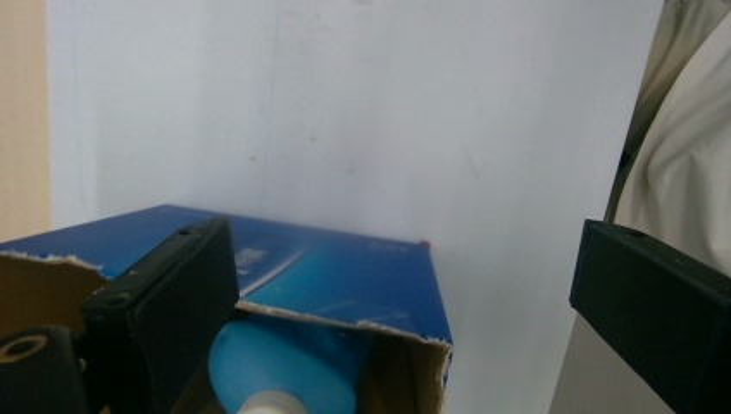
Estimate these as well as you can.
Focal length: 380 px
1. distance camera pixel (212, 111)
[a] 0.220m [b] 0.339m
[b]
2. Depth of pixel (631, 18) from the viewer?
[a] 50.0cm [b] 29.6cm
[b]
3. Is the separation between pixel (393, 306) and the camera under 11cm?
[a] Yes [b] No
[b]
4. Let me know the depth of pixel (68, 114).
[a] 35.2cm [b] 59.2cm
[a]
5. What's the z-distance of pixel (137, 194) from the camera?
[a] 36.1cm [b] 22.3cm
[a]
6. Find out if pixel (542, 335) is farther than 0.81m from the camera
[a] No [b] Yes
[a]
